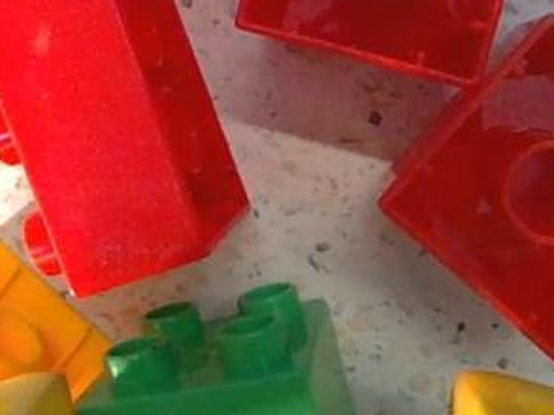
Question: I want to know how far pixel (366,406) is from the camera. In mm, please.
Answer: Estimated at 124 mm.

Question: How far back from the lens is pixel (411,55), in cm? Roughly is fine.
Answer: 9 cm or so.

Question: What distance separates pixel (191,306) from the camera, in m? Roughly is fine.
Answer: Around 0.12 m.

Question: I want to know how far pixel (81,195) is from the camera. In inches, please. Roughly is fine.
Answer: 4 in, roughly.

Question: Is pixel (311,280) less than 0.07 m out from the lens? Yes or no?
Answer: no

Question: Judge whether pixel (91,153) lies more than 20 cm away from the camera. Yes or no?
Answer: no

